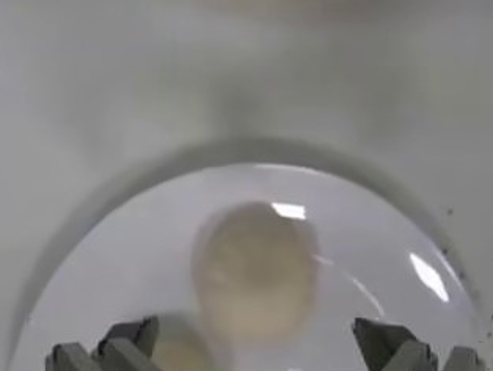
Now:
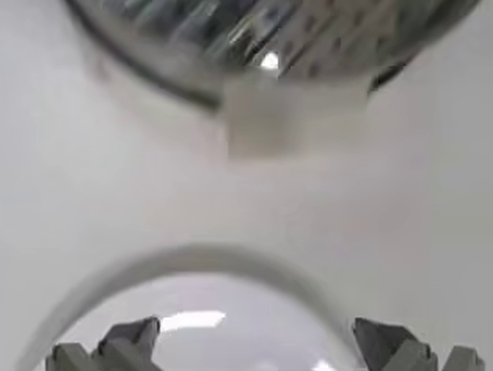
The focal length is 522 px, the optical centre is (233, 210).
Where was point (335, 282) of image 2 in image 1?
[415, 178]
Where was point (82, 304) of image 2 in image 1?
[98, 216]
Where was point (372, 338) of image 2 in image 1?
on the gripper
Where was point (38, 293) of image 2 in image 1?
[42, 204]
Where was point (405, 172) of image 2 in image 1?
out of view
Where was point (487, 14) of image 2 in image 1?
out of view
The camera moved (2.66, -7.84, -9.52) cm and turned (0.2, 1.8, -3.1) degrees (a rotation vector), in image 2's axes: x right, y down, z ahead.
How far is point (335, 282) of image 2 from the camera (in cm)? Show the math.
In image 1: (415, 178)
Lens distortion: small
With the camera's turn undone = (415, 178) rotated by (-0.2, -1.8, 3.1) degrees = (398, 189)
Parallax in y = 189 − 282 = -93 px
Pixels from centre = 189 − 210 = -21 px
Depth = (focal length × move down − pixels from centre × move ahead) ÷ parallax = (522 × (-7.84) − (-21) × (-9.52)) ÷ (-93) = (-4092.48 − 199.92) ÷ (-93) = -4292.4 ÷ (-93) = 46.2 cm
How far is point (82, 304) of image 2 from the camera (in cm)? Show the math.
In image 1: (98, 216)
Lens distortion: small
With the camera's turn undone = (98, 216) rotated by (-0.2, -1.8, 3.1) degrees = (80, 210)
Parallax in y = 210 − 304 = -94 px
Pixels from centre = 210 − 210 = 0 px
Depth = (focal length × move down − pixels from centre × move ahead) ÷ parallax = (522 × (-7.84) − 0 × (-9.52)) ÷ (-94) = (-4092.48 − 0) ÷ (-94) = -4092.48 ÷ (-94) = 43.5 cm
